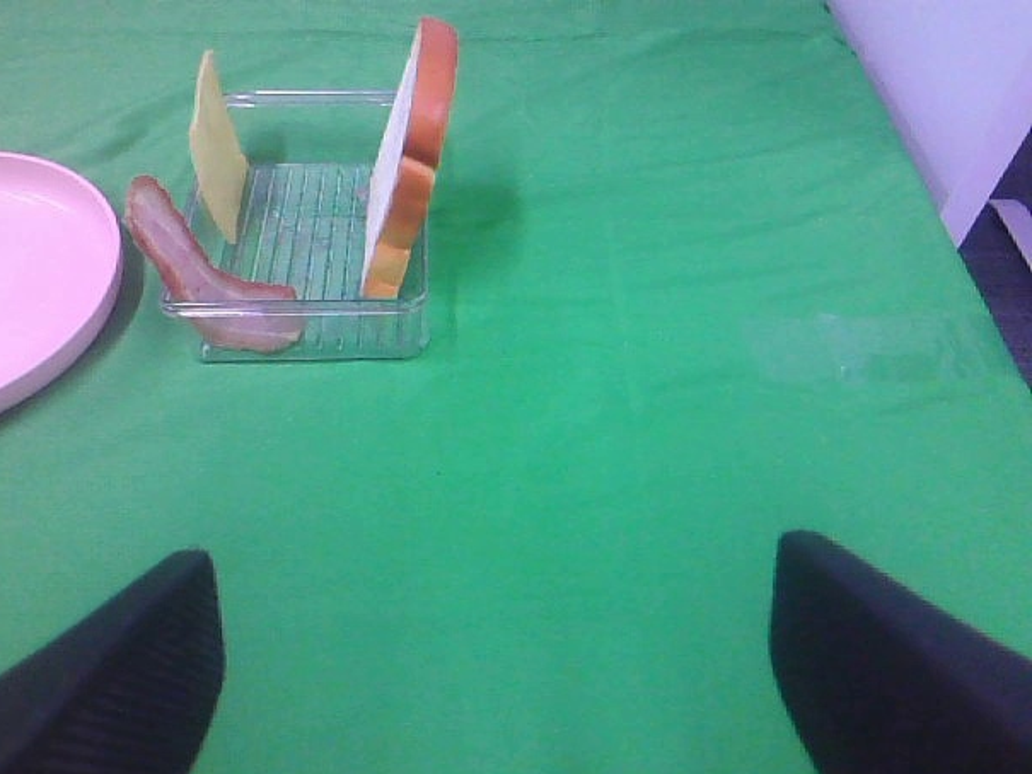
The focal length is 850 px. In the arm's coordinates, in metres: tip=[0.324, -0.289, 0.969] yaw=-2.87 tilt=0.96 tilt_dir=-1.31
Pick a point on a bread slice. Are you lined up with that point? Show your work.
Bread slice: pixel (405, 171)
Where the gripper would land, going straight down: below the image
Error right in the image ≈ -0.030 m
Error up in the image ≈ 0.278 m
Image right, in the arm's axes = (cos(yaw), sin(yaw)) = (cos(-2.87), sin(-2.87)) = (-0.963, -0.268)
Image up, in the arm's axes = (-sin(yaw), cos(yaw)) = (0.268, -0.963)
Move = error right × image right + error up × image up = -0.030 × (-0.963, -0.268) + 0.278 × (0.268, -0.963) = (0.103, -0.260) m
Target = tip + move = (0.324, -0.289) + (0.103, -0.260) = (0.427, -0.549) m
Length of the move = √(0.103² + (-0.260)²) = 0.280 m
Lined up (within 0.02 m)? 0.280 ≥ 0.02, so no
